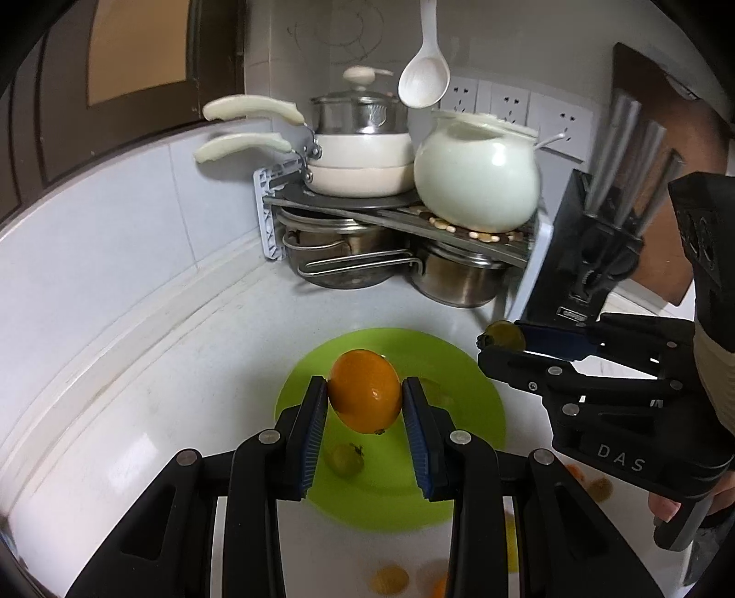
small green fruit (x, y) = (343, 457)
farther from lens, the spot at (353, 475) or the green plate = the green plate
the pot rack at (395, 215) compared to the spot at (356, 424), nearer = the spot at (356, 424)
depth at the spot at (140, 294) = 291 mm
